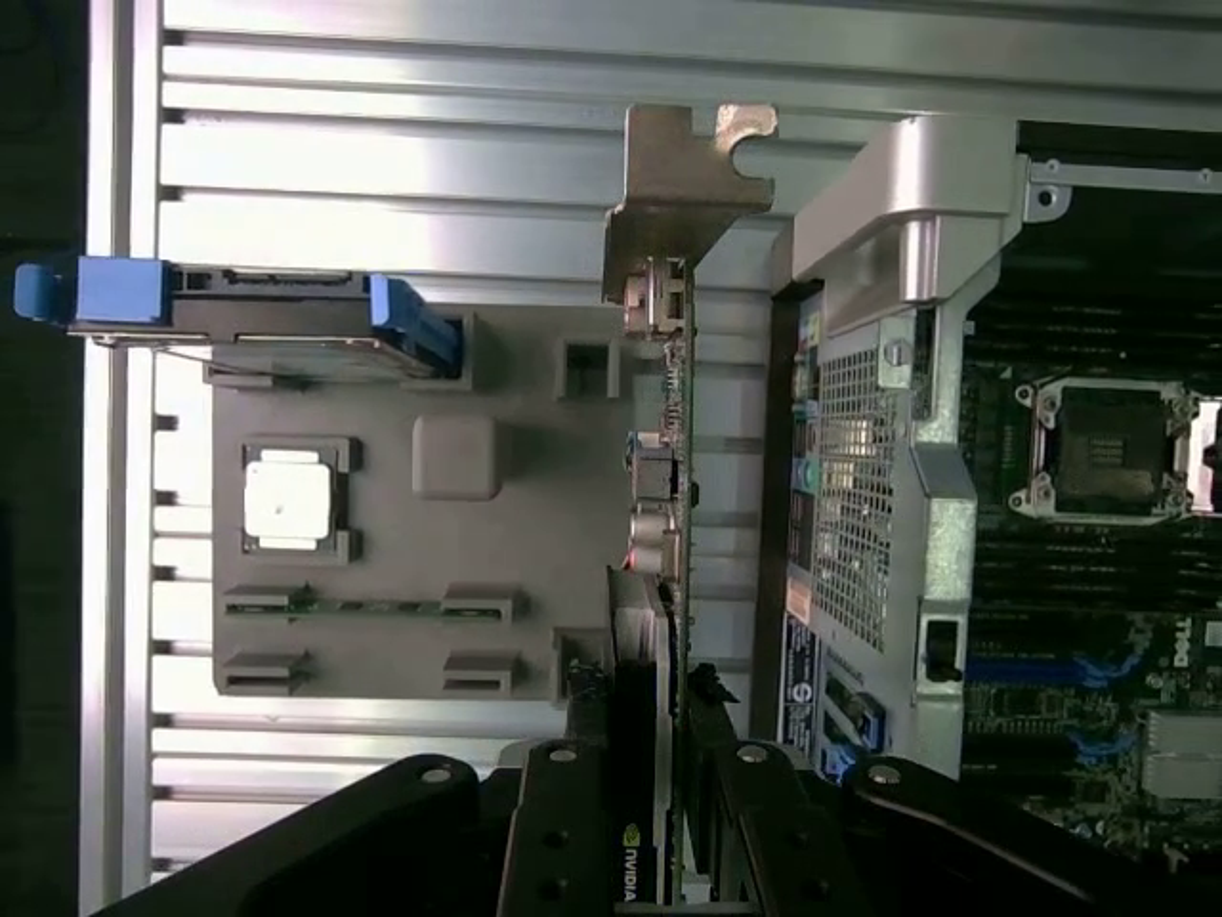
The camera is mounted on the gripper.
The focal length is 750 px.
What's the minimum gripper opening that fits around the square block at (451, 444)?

Maybe 2.8 centimeters.

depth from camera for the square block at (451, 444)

Maybe 25.4 centimeters.

